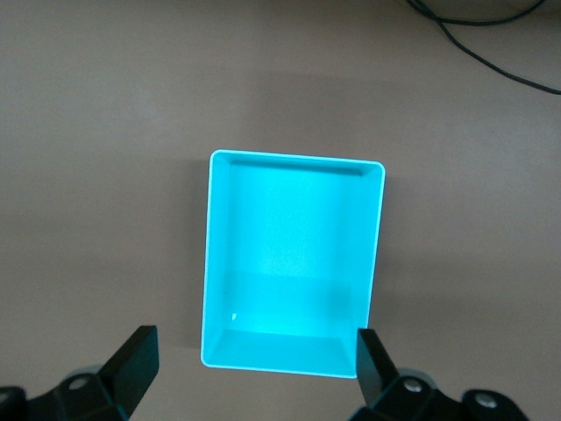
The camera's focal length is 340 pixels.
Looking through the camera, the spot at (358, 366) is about 14.5 cm away.
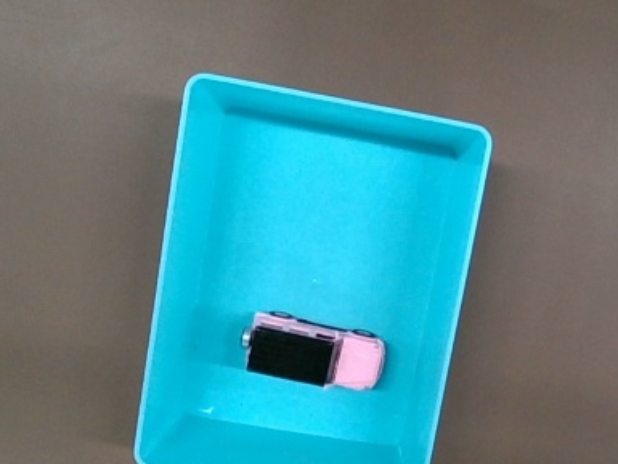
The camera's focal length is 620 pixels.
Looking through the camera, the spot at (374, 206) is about 59.2 cm away.
